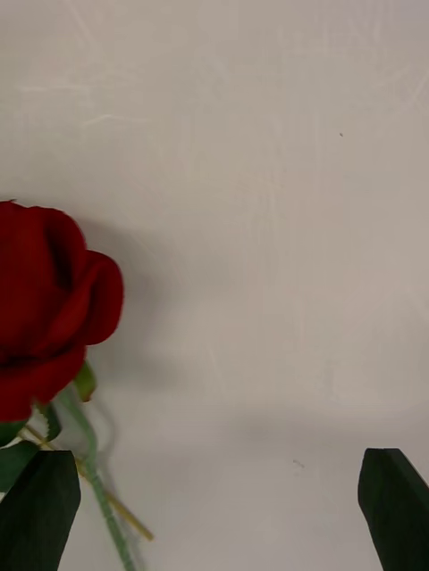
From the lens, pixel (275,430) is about 18 cm away.
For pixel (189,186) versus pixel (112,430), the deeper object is pixel (112,430).
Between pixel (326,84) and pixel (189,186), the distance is 7 cm.
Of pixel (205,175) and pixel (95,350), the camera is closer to pixel (205,175).
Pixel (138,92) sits 15 cm from the camera.
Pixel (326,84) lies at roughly 14 cm from the camera.
